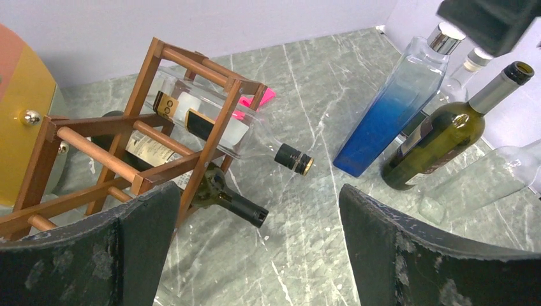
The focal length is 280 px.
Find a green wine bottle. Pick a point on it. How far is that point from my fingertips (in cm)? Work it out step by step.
Where the fingertips would meet: at (258, 187), depth ≈ 14.9 cm
Green wine bottle: at (446, 136), depth ≈ 41.8 cm
Forward = object depth − fingertip depth = 41.8 − 14.9 = 26.9 cm
Right of the fingertips ≈ 27.7 cm
Down from the fingertips ≈ -4.5 cm
Straight-line distance = √(forward² + right² + down²) = √(26.9² + 27.7² + (-4.5)²) = 38.9 cm
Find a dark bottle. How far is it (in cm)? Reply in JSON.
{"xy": [224, 198], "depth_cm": 40.6}
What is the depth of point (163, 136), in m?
0.362
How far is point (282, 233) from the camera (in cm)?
47.8
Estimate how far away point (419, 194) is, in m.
0.559
